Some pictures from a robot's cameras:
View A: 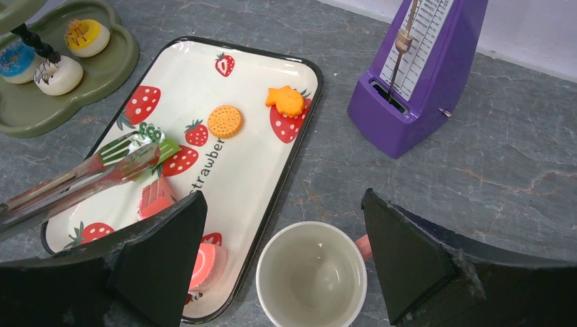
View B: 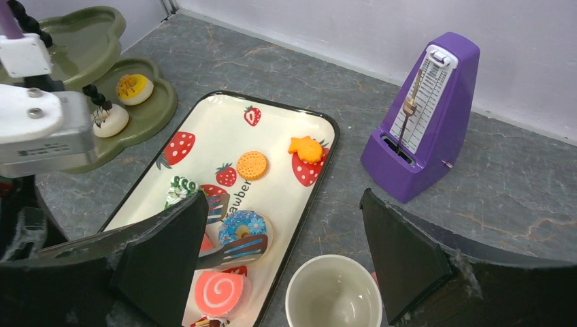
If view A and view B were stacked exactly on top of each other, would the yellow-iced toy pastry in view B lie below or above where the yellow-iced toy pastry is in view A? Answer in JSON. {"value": "below"}
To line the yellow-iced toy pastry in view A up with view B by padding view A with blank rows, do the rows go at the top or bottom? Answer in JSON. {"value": "top"}
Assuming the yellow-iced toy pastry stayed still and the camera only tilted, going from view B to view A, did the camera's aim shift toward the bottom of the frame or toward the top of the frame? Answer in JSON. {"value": "toward the bottom of the frame"}
